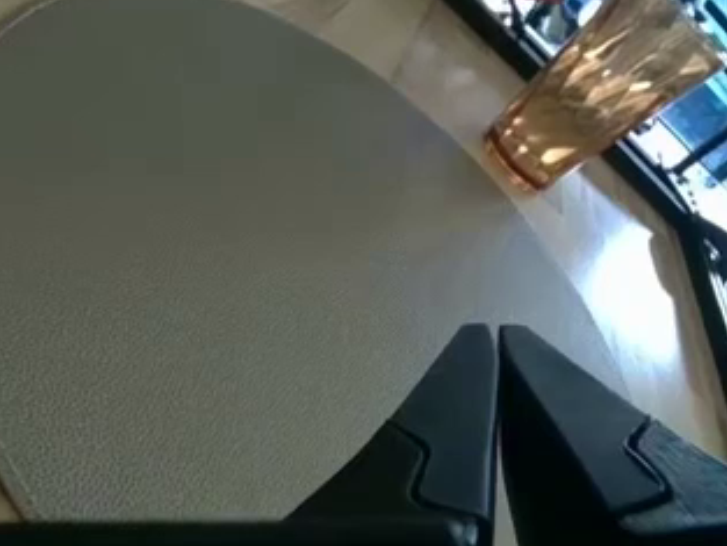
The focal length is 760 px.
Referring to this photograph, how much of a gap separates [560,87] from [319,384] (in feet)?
1.03

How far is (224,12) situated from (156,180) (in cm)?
14.9

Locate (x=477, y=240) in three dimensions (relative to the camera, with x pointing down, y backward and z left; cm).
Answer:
(-1.9, -44.0, -6.8)

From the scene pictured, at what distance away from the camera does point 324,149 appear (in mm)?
384

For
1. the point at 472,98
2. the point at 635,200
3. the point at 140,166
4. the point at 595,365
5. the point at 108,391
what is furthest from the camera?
the point at 635,200

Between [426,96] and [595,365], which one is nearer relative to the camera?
[595,365]

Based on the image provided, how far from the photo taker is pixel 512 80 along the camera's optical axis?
0.69 m

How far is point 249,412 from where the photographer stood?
9.96 inches

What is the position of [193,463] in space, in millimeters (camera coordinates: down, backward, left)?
(55, -228, 48)

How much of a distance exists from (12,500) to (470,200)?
329 millimetres

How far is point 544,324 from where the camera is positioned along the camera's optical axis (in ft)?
1.42

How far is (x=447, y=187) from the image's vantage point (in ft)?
1.50

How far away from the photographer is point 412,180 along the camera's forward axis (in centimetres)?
43.2

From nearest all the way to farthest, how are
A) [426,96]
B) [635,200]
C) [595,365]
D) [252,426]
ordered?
[252,426]
[595,365]
[426,96]
[635,200]

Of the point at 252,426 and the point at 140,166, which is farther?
the point at 140,166

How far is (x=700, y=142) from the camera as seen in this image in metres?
4.08

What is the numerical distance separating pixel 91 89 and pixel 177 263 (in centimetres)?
8.1

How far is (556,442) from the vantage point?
76mm

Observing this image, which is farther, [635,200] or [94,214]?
[635,200]

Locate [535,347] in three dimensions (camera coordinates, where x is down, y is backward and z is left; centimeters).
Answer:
(1.0, -9.7, -2.2)

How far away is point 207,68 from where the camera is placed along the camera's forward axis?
0.36m

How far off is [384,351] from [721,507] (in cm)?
26.2

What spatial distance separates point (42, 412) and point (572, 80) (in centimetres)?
39.8
